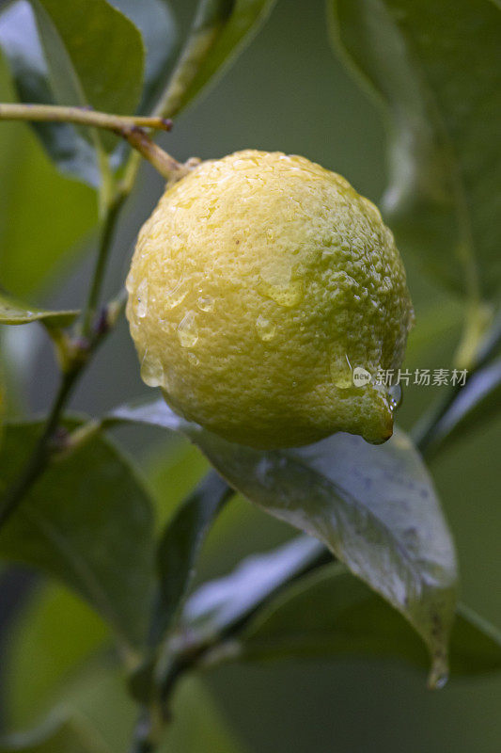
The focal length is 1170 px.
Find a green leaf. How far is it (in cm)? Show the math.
Pixel: (350, 512)
Edge pixels: (161, 399), (454, 583)
Apparent size = √((454 - 161)² + (583 - 399)²) = 346 px
True size ≈ 9.1 cm
Distance from the camera = focal length × true size / apparent size = 1170 × 9.1 / 346 = 30.8 cm
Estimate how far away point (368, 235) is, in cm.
27.1
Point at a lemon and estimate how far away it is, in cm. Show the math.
Pixel: (268, 302)
Edge pixels: (195, 169), (369, 440)
Apparent size = √((369 - 195)² + (440 - 169)²) = 322 px
True size ≈ 7.3 cm
Distance from the camera = focal length × true size / apparent size = 1170 × 7.3 / 322 = 26.5 cm
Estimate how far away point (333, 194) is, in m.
0.271
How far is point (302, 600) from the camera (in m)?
0.392
